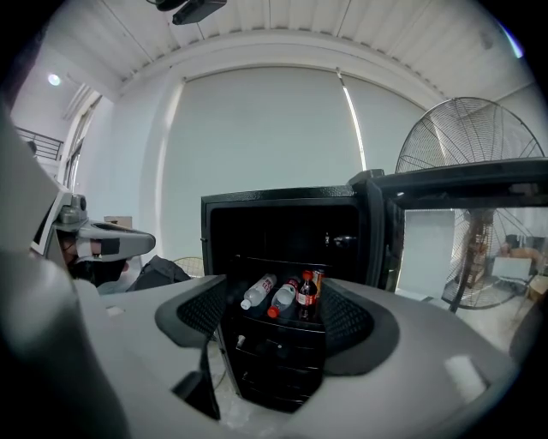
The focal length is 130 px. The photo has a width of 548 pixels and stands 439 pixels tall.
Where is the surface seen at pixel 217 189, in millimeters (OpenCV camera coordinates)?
(-403, -183, 932)

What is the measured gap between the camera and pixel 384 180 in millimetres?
127

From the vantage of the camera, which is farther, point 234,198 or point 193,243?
point 193,243

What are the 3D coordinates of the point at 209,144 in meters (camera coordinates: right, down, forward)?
(-0.509, -0.576, 0.933)

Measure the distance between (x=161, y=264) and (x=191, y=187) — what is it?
614 millimetres

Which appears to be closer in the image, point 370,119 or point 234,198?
point 234,198

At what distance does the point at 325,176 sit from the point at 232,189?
71.0 centimetres

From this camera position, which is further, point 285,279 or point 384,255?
point 285,279

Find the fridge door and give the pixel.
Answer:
[462, 184]

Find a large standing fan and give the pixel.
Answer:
(480, 146)

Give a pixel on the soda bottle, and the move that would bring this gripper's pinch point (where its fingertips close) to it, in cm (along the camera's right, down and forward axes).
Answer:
[306,297], offset (11.0, 19.0, 22.5)

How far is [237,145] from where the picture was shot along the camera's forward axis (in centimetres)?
92.9

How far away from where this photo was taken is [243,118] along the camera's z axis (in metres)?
0.930

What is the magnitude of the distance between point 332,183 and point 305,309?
85.7cm

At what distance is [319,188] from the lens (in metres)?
0.220

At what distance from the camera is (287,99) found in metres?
0.925

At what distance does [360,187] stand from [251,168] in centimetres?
85.0

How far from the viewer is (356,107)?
910 mm

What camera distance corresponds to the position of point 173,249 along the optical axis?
0.933m

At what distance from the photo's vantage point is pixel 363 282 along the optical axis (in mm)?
153

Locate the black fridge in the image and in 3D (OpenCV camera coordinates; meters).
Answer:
(290,256), at (0.090, 0.194, 0.561)
